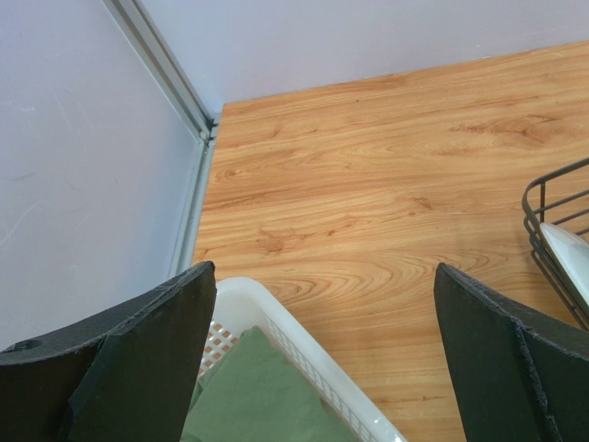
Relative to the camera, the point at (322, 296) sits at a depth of 43 cm.
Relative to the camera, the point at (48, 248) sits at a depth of 38 cm.
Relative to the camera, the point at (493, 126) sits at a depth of 49 cm.
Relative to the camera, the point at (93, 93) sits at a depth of 47 cm.
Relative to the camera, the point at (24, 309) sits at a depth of 35 cm.
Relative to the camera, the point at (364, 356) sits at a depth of 38 cm.
